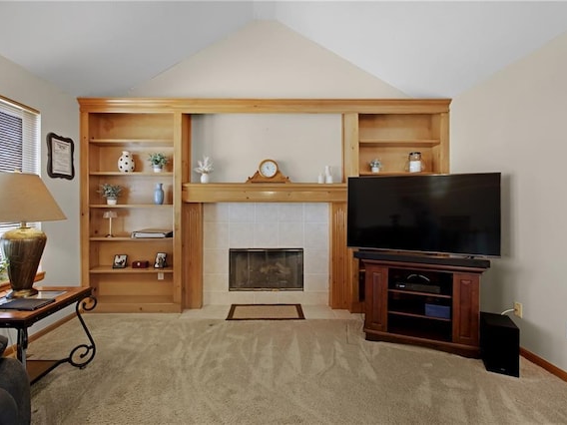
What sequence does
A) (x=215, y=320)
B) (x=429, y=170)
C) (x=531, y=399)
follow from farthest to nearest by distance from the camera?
(x=429, y=170)
(x=215, y=320)
(x=531, y=399)

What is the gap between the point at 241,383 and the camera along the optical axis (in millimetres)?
1878

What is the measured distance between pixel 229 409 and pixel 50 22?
3021 millimetres

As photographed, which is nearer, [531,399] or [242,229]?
[531,399]

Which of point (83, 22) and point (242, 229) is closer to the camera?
point (83, 22)

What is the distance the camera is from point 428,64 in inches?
110

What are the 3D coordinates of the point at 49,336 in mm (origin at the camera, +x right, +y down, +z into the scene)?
(-2108, 1117, 2468)

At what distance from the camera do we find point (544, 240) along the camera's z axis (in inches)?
86.4

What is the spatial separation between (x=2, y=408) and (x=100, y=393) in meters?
0.87

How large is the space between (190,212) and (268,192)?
936 millimetres

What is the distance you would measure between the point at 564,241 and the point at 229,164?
2952 millimetres

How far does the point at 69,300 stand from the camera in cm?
183

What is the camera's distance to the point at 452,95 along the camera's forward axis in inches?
122

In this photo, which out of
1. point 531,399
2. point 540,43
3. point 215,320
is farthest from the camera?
point 215,320

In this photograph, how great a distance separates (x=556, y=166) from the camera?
2.11 metres

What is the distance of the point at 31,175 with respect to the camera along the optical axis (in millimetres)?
1740

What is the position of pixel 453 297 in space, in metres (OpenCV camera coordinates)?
(1.35, 0.68, 2.35)

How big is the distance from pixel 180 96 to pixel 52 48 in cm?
117

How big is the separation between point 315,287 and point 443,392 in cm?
171

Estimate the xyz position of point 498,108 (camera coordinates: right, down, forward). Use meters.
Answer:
(1.85, -0.90, 2.57)

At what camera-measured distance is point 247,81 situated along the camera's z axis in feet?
10.6

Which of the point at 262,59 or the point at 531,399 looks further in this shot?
the point at 262,59

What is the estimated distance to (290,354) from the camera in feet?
7.41
